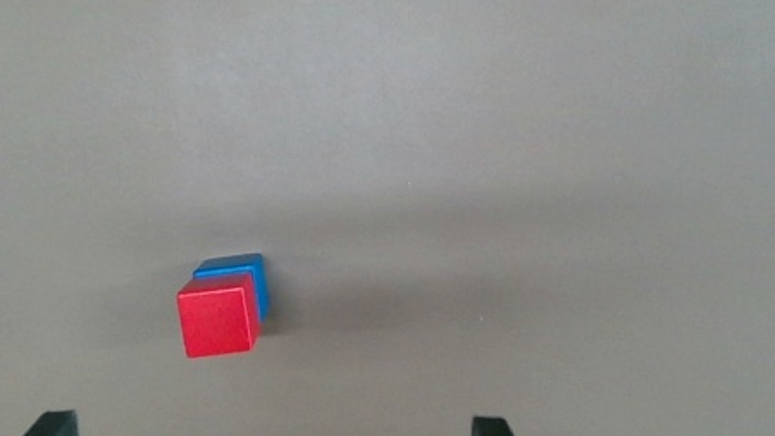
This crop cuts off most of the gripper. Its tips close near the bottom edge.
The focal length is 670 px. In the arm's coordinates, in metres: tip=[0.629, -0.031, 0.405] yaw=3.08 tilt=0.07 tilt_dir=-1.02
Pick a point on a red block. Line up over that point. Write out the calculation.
Red block: at (219, 305)
Going straight down, the gripper lands at: (326, 228)
Offset right in the image ≈ -0.075 m
Offset up in the image ≈ -0.043 m
Image right, in the arm's axes = (cos(yaw), sin(yaw)) = (cos(3.08), sin(3.08)) = (-0.998, 0.062)
Image up, in the arm's axes = (-sin(yaw), cos(yaw)) = (-0.062, -0.998)
Move = offset right · image right + offset up · image up = -0.075 · (-0.998, 0.062) + (-0.043) · (-0.062, -0.998) = (0.078, 0.038) m
Target = tip + move = (0.629, -0.031) + (0.078, 0.038) = (0.707, 0.007) m
Distance to move = √(0.078² + 0.038²) = 0.087 m
Lined up before the move (within 0.02 m)? 0.087 ≥ 0.02, so no
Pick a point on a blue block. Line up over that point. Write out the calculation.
Blue block: at (248, 262)
Going straight down, the gripper lands at: (326, 228)
Offset right in the image ≈ -0.063 m
Offset up in the image ≈ -0.024 m
Image right, in the arm's axes = (cos(yaw), sin(yaw)) = (cos(3.08), sin(3.08)) = (-0.998, 0.062)
Image up, in the arm's axes = (-sin(yaw), cos(yaw)) = (-0.062, -0.998)
Move = offset right · image right + offset up · image up = -0.063 · (-0.998, 0.062) + (-0.024) · (-0.062, -0.998) = (0.064, 0.020) m
Target = tip + move = (0.629, -0.031) + (0.064, 0.020) = (0.693, -0.011) m
Distance to move = √(0.064² + 0.020²) = 0.067 m
Lined up before the move (within 0.02 m)? 0.067 ≥ 0.02, so no
